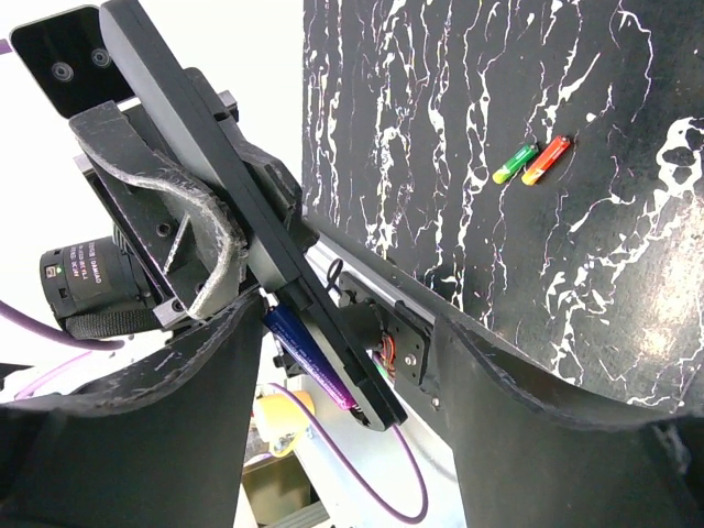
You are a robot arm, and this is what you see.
[request] Operator check: the red-orange battery near (558, 145) left or right of TCP?
(a) right
(b) left
[reply] (a)
[request] The green battery near (529, 151) within 10 centimeters of the fingers' ends?
(a) Yes
(b) No
[reply] (b)
[request] Left or right: where is the blue-purple battery near (282, 321) relative to the jaws?
(a) left
(b) right
[reply] (a)
